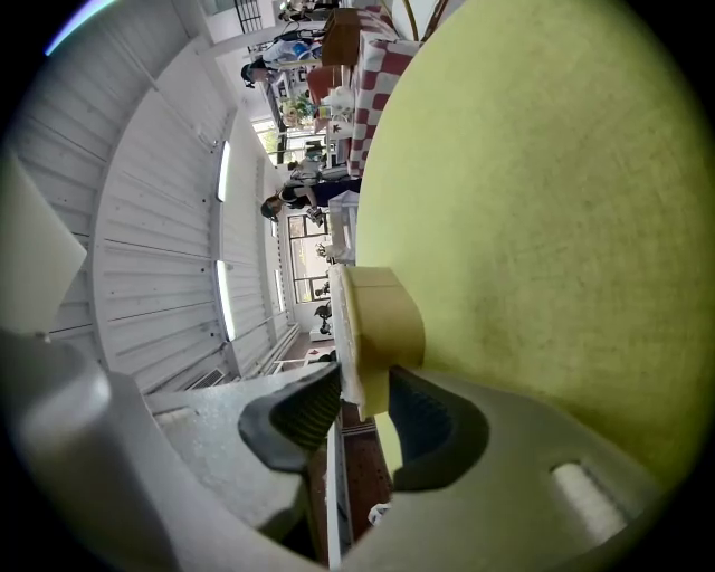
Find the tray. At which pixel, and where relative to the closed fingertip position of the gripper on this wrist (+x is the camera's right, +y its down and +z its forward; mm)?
[378, 317], offset (17, -32, -5)

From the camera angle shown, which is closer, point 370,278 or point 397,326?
point 397,326

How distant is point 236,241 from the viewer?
329.7cm

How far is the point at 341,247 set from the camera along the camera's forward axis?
5.464 ft

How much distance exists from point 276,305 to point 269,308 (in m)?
0.352

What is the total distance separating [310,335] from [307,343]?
34.1 cm

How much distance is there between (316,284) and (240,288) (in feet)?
7.264

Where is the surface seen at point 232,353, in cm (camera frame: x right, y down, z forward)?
(-228.1, 125.3, 248.4)

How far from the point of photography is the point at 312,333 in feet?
17.027

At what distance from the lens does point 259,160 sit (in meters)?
4.181

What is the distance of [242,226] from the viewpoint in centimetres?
359.0

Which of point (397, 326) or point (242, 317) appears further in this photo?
point (242, 317)

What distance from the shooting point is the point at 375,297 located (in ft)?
0.384

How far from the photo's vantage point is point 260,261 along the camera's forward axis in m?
4.399

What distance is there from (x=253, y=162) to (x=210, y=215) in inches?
108.44

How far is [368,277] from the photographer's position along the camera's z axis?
14.0 cm

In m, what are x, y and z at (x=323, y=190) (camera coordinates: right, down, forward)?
(-0.404, -0.997, 1.671)

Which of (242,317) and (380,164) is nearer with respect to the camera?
(380,164)
